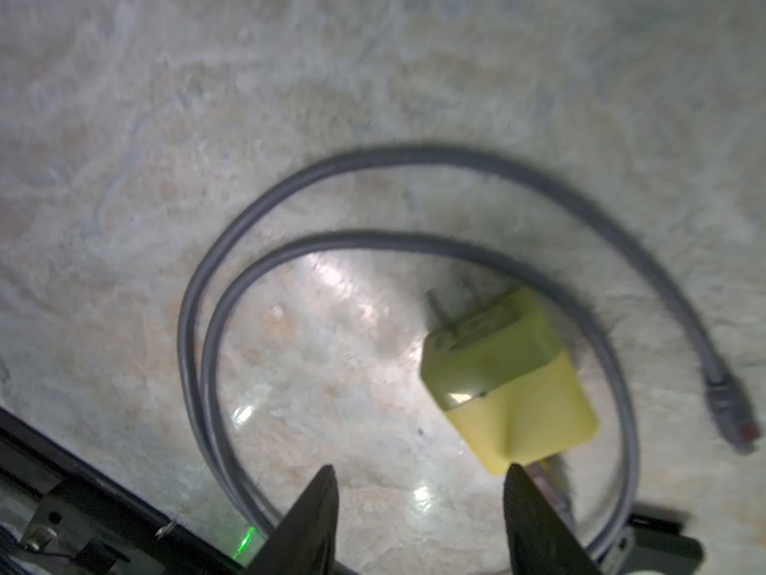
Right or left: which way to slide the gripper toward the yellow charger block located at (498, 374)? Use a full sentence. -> The side of the gripper that the yellow charger block located at (498, 374) is on is the right.
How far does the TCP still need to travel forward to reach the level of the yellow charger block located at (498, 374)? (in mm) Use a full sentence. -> The approach depth from the fingertips to the yellow charger block located at (498, 374) is about 11 mm.
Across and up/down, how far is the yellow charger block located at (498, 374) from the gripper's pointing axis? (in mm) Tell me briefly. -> Shift 22 mm right and 27 mm up.
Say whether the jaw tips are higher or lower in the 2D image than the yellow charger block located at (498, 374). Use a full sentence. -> The jaw tips are lower in the 2D image.
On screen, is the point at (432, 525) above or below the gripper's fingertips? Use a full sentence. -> In the picture, the point at (432, 525) is below the gripper's fingertips.
